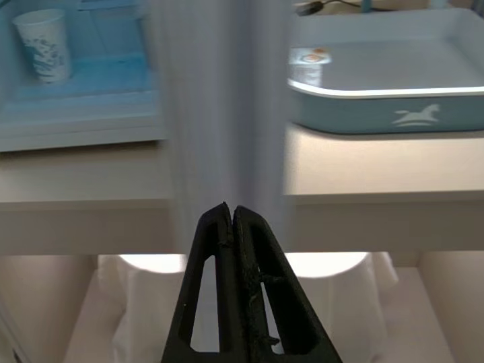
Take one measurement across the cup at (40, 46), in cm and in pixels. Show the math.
Physical size ≈ 6.1 cm
Edges: (25, 49), (67, 43)
Size in the image = sqrt((67 - 25)^2 + (49 - 43)^2) = 42 px
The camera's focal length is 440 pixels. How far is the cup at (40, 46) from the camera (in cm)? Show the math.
Depth = focal length * physical size / size in the image = 440 * 6.1 / 42 = 63.9 cm
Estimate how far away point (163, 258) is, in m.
0.80
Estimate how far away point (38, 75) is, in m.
0.68
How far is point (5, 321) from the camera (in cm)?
74.9
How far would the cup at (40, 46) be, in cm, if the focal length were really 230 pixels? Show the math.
Depth = focal length * physical size / size in the image = 230 * 6.1 / 42 = 33.4 cm
